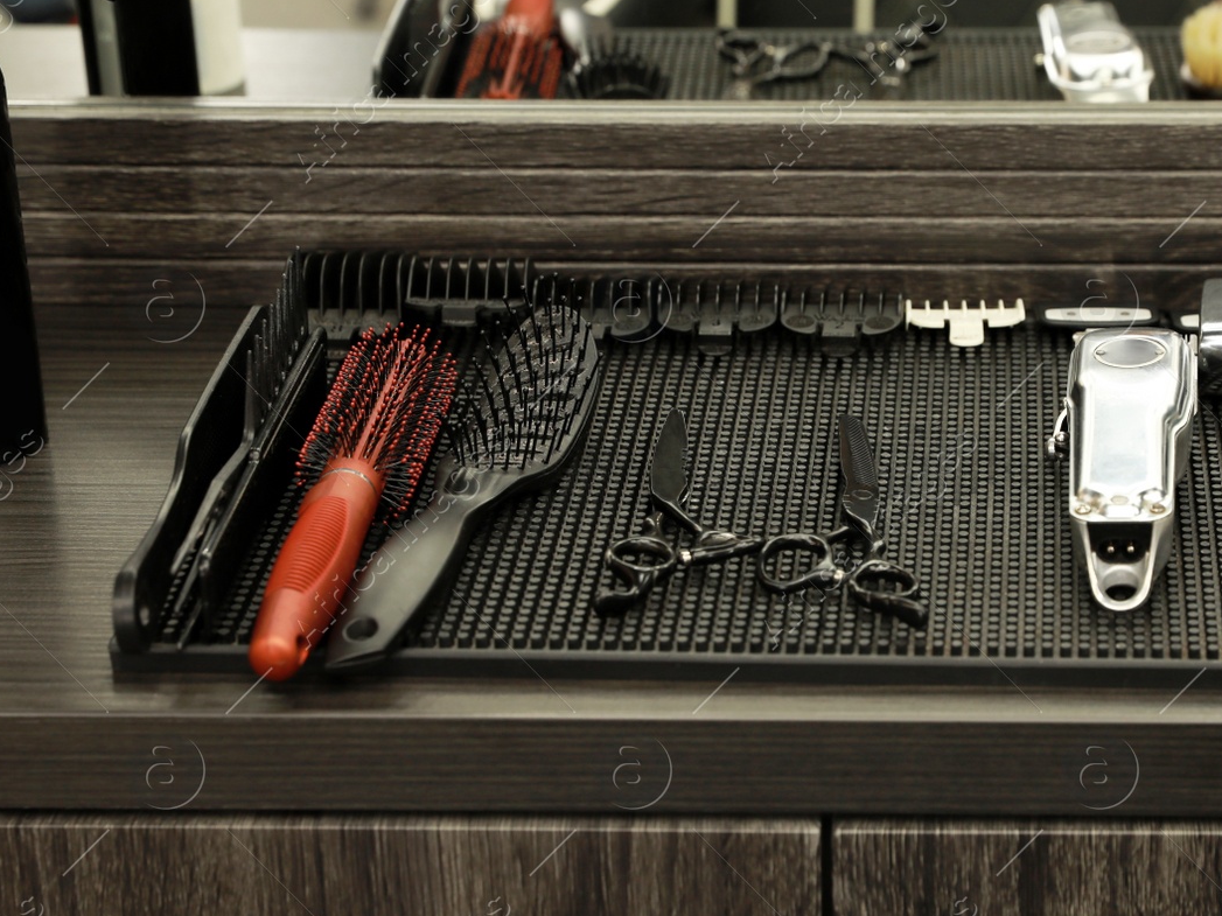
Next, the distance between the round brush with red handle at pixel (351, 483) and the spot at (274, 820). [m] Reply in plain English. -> The distance of the round brush with red handle at pixel (351, 483) from the spot at (274, 820) is about 0.130 metres.
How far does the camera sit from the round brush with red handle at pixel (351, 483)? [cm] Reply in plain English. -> The camera sees the round brush with red handle at pixel (351, 483) at a depth of 100.3 centimetres.
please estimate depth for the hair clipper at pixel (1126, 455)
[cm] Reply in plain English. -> The distance between the lens and the hair clipper at pixel (1126, 455) is 100.7 centimetres.
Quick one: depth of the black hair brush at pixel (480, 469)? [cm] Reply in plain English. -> Along the camera's viewing axis, the black hair brush at pixel (480, 469) is 103.0 centimetres out.
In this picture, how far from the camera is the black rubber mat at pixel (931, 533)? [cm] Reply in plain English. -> Measured from the camera, the black rubber mat at pixel (931, 533) is 101.9 centimetres away.
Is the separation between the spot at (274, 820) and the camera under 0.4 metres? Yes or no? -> no
